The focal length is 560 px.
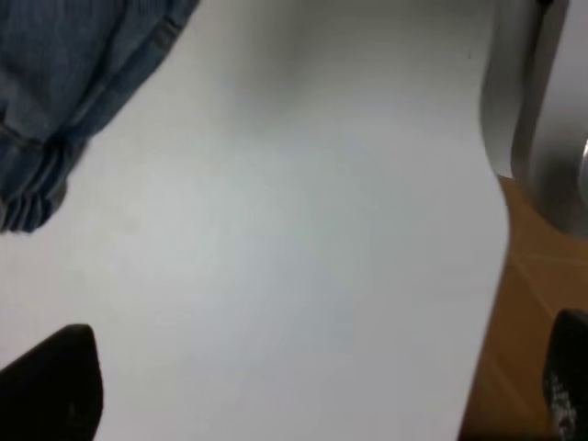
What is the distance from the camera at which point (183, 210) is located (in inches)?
9.12

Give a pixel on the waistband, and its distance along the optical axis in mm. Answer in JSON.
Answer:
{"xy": [30, 191], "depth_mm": 219}

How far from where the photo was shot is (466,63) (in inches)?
8.18

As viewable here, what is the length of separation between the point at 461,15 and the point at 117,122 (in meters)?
0.14

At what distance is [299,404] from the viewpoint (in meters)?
0.26

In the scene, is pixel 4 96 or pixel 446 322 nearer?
pixel 4 96

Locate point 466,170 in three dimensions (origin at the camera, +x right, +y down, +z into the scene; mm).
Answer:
(68, -19, 221)

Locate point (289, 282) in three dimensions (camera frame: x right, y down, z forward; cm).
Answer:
(-0.2, 2.7, 24.1)

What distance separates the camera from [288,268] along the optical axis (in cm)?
23.9

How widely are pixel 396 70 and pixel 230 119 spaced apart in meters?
0.07

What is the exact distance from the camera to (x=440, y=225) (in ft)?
0.75

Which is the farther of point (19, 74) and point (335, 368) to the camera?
point (335, 368)

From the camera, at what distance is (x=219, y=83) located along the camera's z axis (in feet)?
0.70

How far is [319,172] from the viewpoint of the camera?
0.22m

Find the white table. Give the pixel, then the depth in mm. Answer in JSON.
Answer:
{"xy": [277, 231], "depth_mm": 233}

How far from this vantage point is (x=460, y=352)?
0.818 feet

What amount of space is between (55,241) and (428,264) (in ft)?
0.52

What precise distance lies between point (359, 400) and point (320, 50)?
15.7cm
